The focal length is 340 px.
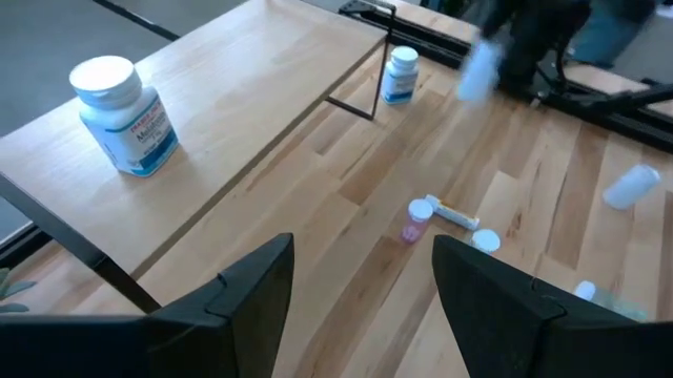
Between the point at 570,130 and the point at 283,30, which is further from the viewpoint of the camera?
the point at 570,130

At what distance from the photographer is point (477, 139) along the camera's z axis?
1.776 feet

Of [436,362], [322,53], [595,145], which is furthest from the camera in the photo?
[595,145]

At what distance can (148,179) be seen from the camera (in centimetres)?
27.7

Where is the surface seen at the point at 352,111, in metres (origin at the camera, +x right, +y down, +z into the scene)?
(0.023, -0.132, 0.562)

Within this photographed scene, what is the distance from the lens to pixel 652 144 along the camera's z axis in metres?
0.549

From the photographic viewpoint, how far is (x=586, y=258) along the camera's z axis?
42.3 centimetres

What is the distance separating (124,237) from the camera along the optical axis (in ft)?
0.804

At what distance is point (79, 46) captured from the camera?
2.009 meters

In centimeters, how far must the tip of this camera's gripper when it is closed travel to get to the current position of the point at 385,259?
30.8

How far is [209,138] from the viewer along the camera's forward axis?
1.009 feet

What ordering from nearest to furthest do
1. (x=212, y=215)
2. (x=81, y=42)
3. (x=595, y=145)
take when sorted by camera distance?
1. (x=212, y=215)
2. (x=595, y=145)
3. (x=81, y=42)

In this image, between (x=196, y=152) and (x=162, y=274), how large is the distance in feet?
0.555

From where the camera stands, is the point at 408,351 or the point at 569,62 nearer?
the point at 408,351

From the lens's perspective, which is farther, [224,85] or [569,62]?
[569,62]

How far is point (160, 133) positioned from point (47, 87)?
2113 mm

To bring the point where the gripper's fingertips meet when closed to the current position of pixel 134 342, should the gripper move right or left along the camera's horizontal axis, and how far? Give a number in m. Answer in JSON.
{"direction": "left", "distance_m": 0.031}

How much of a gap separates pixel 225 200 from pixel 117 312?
0.559ft

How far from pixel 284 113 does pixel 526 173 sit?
37.6 centimetres

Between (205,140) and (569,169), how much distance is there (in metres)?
0.514

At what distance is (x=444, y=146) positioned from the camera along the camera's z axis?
1.730 feet

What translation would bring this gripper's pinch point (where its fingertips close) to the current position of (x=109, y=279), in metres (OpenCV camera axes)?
(-0.153, 0.036, 0.101)

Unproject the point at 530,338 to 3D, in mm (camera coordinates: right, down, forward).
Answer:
(35, 27, 61)

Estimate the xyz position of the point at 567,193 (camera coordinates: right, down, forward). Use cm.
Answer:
(32.8, 0.3, 48.4)

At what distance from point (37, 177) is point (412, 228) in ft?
1.172

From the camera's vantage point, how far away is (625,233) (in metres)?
0.448

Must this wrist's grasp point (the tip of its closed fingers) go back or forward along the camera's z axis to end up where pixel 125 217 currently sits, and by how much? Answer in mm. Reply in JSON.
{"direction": "forward", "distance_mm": 145}
